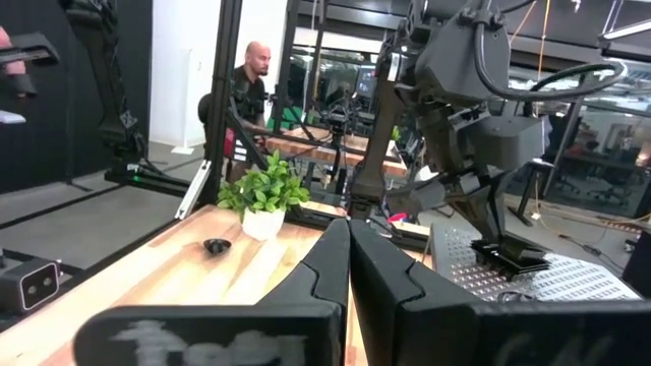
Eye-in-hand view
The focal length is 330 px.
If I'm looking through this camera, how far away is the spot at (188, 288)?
~48.5 cm
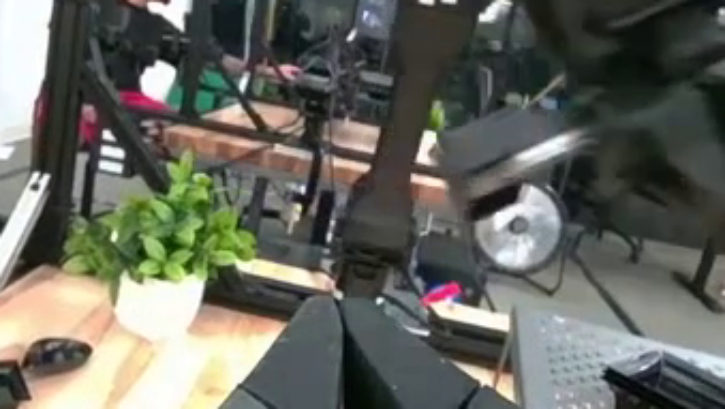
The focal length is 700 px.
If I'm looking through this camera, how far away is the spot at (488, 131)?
~26.5 cm
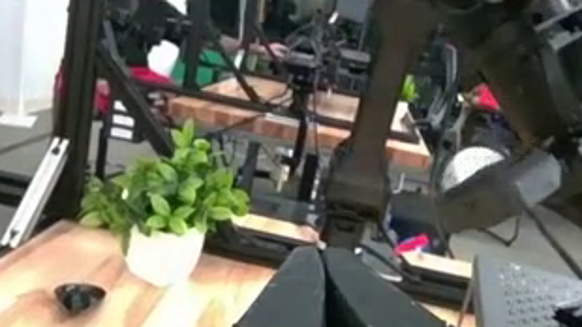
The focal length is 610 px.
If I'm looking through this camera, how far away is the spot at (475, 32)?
~33.0 cm
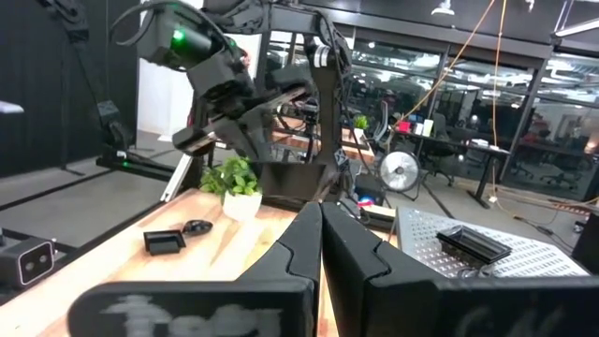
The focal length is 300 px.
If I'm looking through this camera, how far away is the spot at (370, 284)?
~6.0 cm
